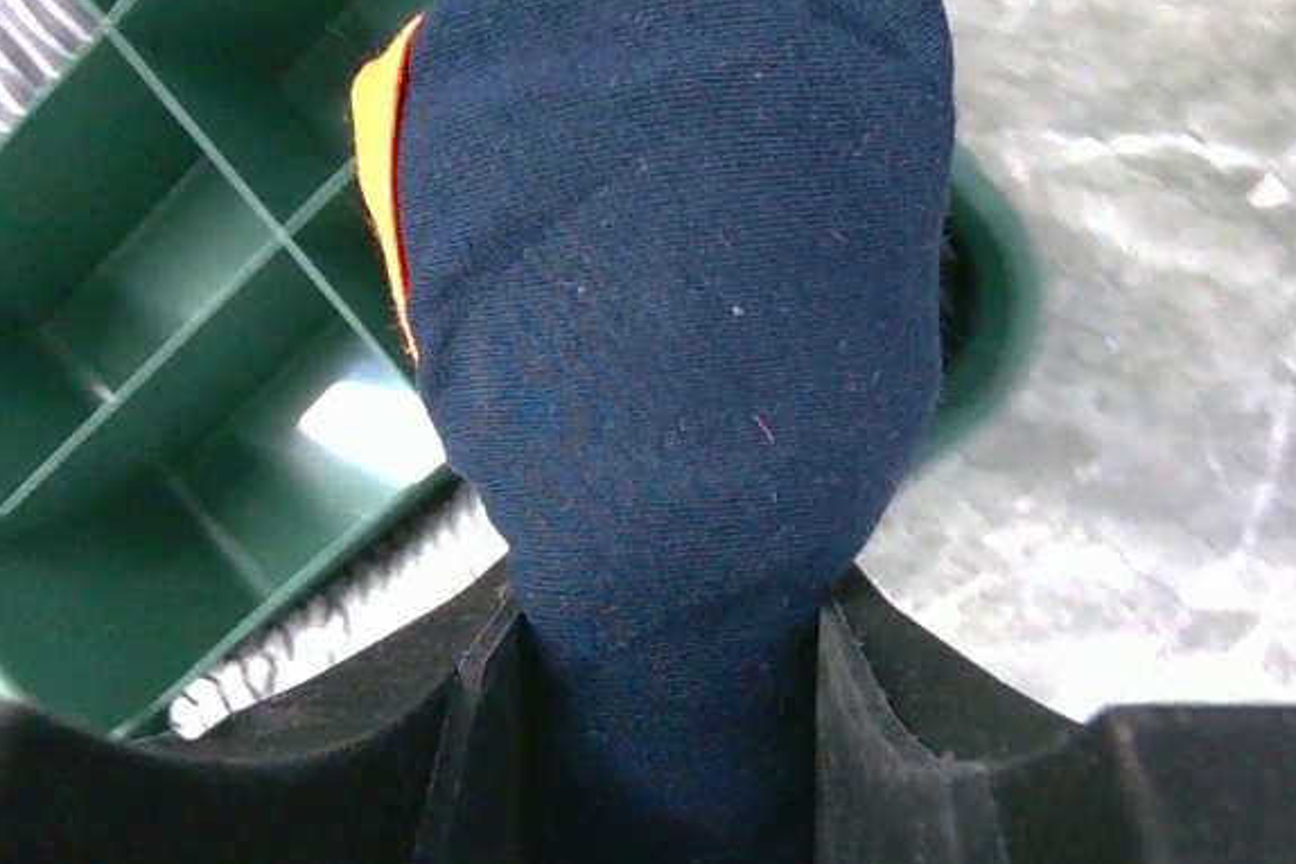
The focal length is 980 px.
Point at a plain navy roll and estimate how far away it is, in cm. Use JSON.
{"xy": [680, 116], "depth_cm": 9.4}
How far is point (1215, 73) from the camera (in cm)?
24.6
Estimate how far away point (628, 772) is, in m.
0.105
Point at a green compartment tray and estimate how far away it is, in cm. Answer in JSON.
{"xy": [208, 425], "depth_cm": 28.4}
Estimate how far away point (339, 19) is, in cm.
27.0
